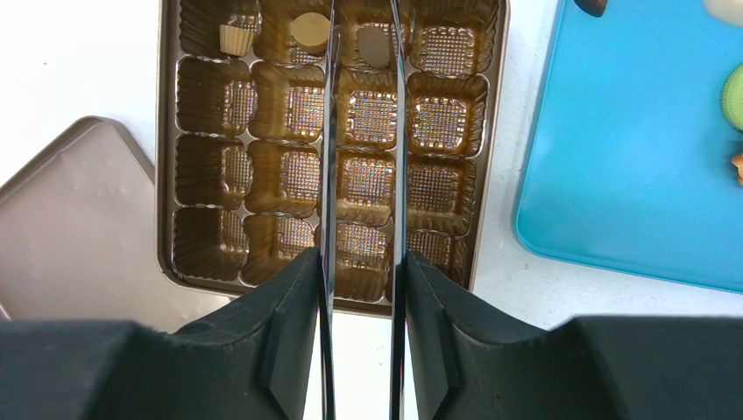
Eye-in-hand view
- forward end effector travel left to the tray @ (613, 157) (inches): 3.7
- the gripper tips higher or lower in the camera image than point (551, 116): lower
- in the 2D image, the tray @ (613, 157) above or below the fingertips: above
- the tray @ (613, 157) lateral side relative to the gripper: right
